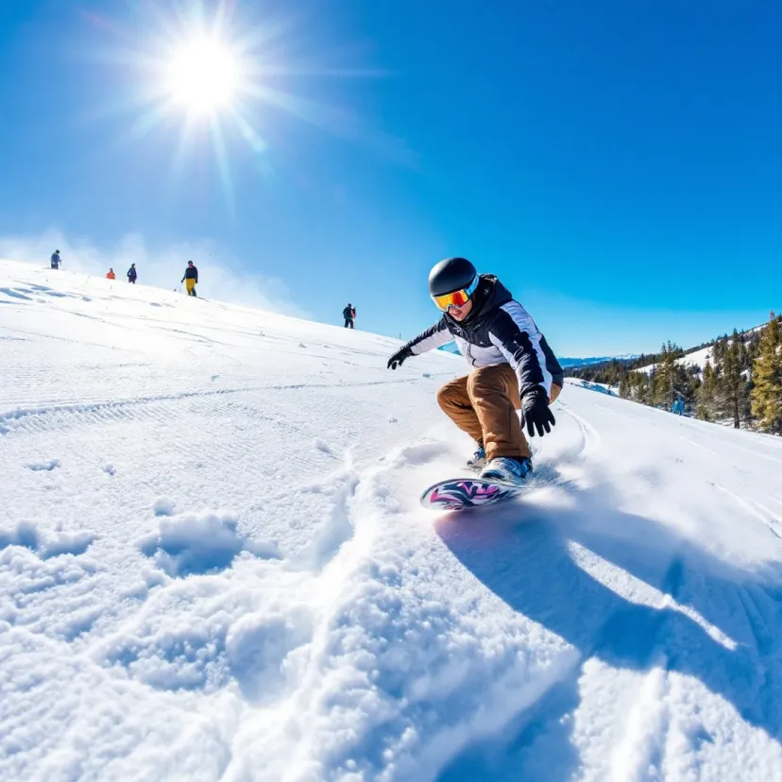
Query: Please report the distance between the lens and the black glove at pixel x=536, y=412. In m, please.
Result: About 2.33 m from the camera.
Query: Which has the larger depth value, the black helmet or the spot at x=477, y=625?
Result: The black helmet, I'd say.
Query: checking depth order, the jacket sleeve at pixel x=520, y=347 or the spot at x=246, y=647 nearer the camera?
Result: Going with the spot at x=246, y=647.
Query: Along the viewing direction, how far away is the orange mirrored goggle lens, in m?
Result: Its depth is about 2.76 m.
Query: What is the depth value of the spot at x=769, y=644, in m?
Result: Looks like 1.51 m.
Query: I want to know how far the spot at x=595, y=647 is from the camera. In m, please.
Result: Somewhere near 1.48 m.
